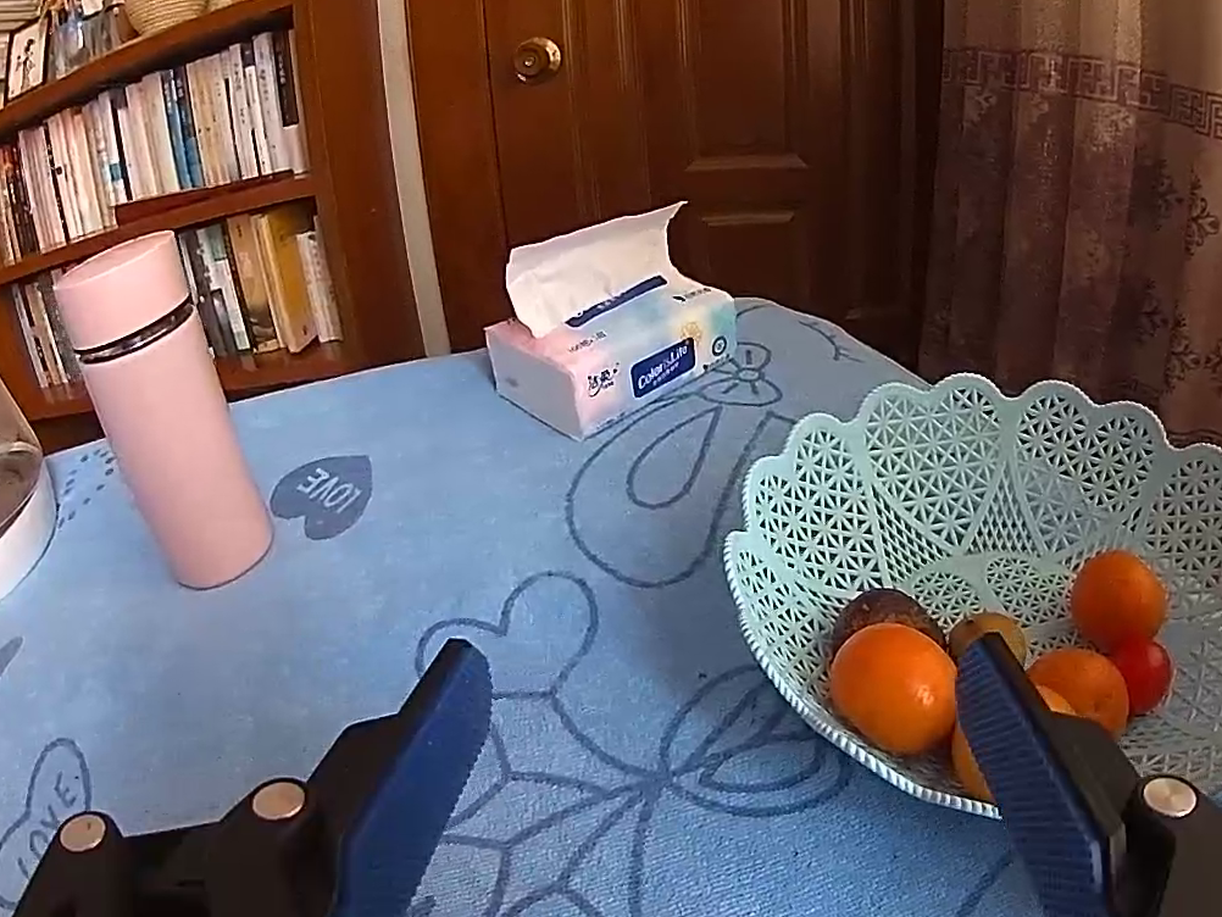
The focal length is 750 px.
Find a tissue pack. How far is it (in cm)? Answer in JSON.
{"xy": [607, 351], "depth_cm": 40.0}
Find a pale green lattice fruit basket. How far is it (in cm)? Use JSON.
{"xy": [976, 449], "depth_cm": 32.7}
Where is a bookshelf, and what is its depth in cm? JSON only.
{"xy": [156, 156], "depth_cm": 83.4}
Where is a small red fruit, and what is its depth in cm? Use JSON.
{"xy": [1146, 671], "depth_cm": 22.2}
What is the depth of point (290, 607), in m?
0.29
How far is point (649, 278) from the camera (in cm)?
45.0
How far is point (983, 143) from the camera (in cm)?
83.5
